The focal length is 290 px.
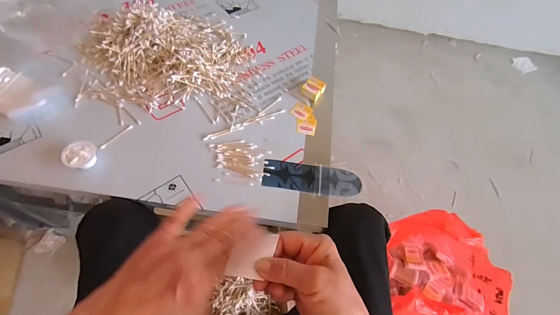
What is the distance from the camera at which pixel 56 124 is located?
57.2 centimetres

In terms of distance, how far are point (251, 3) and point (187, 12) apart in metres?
0.179

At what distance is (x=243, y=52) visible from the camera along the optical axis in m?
0.709

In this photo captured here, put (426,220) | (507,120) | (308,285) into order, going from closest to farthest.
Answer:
(308,285) < (426,220) < (507,120)

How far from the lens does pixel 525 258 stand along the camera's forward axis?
1.021 meters

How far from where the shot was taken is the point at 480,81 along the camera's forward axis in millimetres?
1396

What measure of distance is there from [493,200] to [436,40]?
885 millimetres

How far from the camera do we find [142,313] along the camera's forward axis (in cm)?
24.2

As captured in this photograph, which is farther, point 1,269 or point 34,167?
point 1,269

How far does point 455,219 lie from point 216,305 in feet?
2.109

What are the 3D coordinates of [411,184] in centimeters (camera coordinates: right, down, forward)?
(49.2, 10.2, 108.6)

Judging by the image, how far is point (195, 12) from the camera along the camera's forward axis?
0.779 m

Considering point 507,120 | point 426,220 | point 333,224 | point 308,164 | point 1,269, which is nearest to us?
point 333,224

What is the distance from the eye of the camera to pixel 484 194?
3.697 ft

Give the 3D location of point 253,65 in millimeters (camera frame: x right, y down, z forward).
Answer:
(-65, -224, 702)

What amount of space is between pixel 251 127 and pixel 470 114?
3.616ft

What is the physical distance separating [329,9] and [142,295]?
837 millimetres

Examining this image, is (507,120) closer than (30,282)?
No

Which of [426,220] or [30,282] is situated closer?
[426,220]

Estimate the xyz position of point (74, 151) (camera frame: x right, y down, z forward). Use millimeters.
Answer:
(-367, -11, 518)

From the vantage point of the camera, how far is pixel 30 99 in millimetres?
574

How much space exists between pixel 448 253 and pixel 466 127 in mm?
596

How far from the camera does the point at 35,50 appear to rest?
25.15 inches
